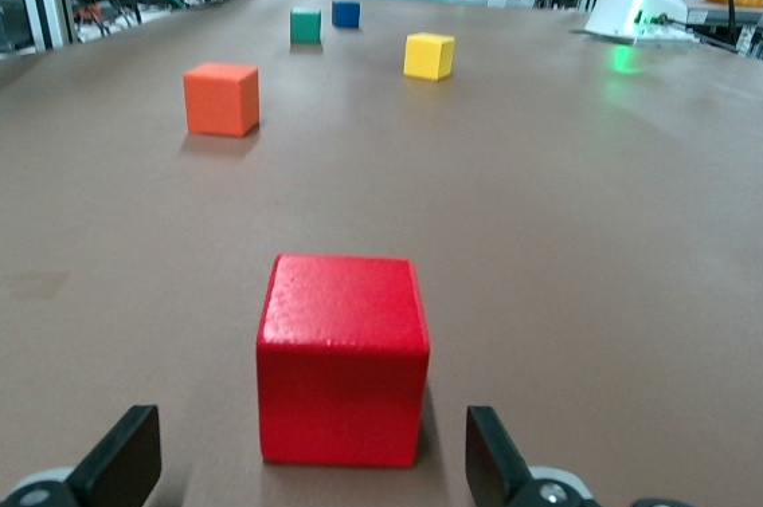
Operator question: how far should I jog the arm left/right and up/down to center on the red block seen at (x=343, y=356) in cm?
Correction is 0.9 cm to the right and 2.7 cm up.
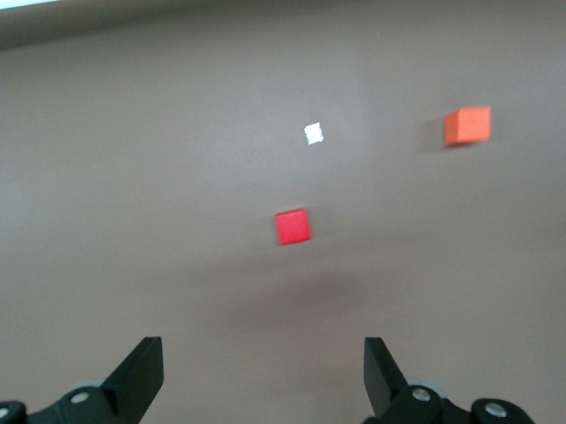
Operator question: how far should I jog the arm left/right and up/down to center on the red block seen at (x=292, y=225) in cm?
Correction is 2.0 cm to the right and 1.3 cm up.
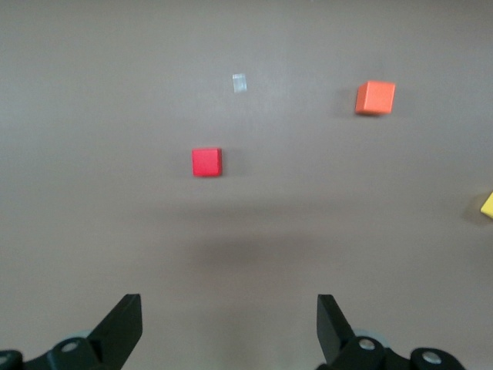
Operator question: how far should I jog the arm left/right and up/down to center on the red block seen at (x=206, y=162) in cm?
Correction is 6.7 cm to the left and 7.6 cm up.
